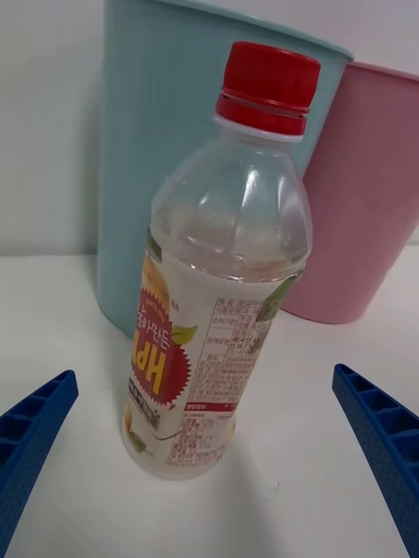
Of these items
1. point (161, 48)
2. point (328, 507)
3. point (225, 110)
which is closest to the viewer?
point (225, 110)

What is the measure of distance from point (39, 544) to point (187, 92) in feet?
0.76

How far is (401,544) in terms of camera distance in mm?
187

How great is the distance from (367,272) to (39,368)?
29.6 cm

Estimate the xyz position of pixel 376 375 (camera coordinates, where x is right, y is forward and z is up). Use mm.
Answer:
(152, 307, -85)

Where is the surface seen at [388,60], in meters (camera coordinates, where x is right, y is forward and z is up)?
(0.205, 0.386, 0.250)

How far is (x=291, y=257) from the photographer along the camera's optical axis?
0.13m

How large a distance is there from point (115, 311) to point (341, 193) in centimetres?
21.4

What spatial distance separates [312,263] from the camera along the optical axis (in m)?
0.33

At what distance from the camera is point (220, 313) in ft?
0.43

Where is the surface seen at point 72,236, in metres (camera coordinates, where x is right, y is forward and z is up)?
(-0.143, 0.359, 0.046)

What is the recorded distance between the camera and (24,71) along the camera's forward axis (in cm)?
26.7

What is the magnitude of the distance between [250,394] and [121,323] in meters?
0.12

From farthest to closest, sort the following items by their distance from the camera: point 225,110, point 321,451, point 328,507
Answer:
point 321,451
point 328,507
point 225,110

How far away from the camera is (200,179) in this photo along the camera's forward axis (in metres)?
0.12

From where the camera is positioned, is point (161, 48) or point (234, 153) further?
point (161, 48)

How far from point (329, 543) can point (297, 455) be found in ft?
0.16

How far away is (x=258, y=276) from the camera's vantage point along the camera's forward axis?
0.12 m

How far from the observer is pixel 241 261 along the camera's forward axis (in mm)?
120

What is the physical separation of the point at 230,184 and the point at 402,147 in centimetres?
21.5

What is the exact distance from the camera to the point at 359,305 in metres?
0.36

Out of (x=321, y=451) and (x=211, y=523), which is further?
(x=321, y=451)

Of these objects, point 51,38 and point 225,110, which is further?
point 51,38
